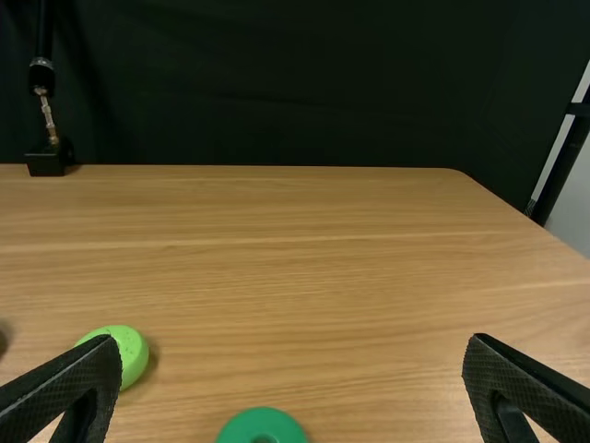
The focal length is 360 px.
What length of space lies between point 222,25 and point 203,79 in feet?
0.313

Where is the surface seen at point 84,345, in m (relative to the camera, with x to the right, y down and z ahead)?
(-0.048, 0.029, 0.083)

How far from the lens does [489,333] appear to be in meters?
0.322

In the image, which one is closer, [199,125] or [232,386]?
[232,386]

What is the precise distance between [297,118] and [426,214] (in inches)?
12.35

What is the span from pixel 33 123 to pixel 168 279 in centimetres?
46.2

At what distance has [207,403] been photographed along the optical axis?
245mm

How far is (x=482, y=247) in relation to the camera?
0.450 m

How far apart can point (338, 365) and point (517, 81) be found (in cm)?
71.2

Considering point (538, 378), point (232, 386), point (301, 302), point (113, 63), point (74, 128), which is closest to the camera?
point (538, 378)

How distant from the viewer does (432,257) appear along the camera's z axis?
0.422 m

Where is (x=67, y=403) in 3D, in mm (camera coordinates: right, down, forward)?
(-46, 38, 74)

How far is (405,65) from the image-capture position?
66.3cm

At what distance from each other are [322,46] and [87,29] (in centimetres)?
39.2

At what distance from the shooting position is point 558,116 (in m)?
0.750

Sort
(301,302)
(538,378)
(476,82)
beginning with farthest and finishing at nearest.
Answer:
(476,82)
(301,302)
(538,378)

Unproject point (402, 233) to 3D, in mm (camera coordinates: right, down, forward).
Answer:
(147, 13, 464)

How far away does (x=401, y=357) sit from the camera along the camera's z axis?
0.959 ft

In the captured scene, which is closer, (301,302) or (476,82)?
(301,302)

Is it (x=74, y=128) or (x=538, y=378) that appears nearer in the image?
(x=538, y=378)

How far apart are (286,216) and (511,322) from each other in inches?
10.93

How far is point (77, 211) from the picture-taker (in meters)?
0.447

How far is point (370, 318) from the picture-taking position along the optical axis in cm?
32.7
